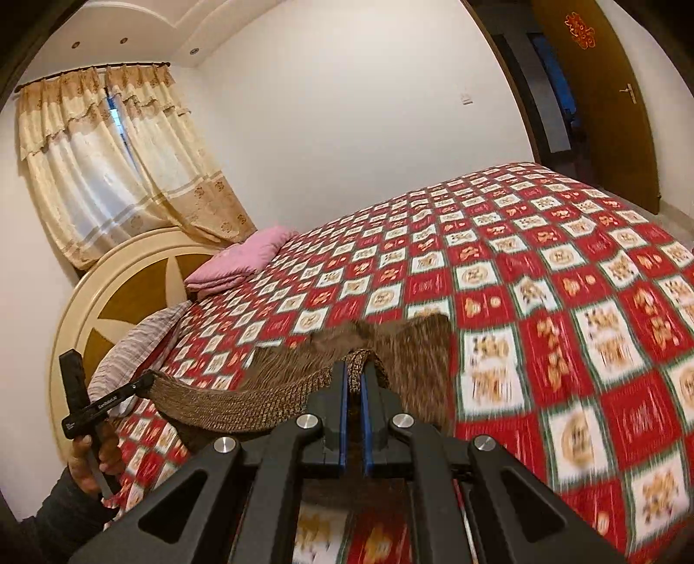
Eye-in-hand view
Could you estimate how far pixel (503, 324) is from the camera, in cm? Depth: 35 centimetres.
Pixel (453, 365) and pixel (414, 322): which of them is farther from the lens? Pixel (414, 322).
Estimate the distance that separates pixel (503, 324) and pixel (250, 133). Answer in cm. I get 238 centimetres.
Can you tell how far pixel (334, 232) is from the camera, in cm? 122 centimetres or so.
